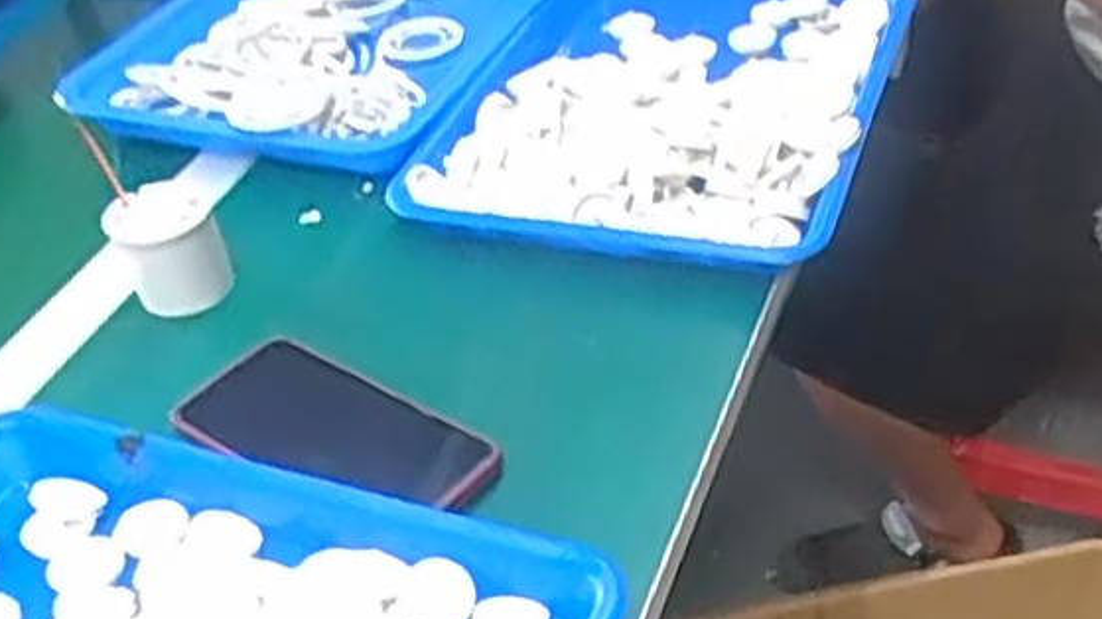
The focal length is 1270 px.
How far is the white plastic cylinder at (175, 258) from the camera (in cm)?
69.6
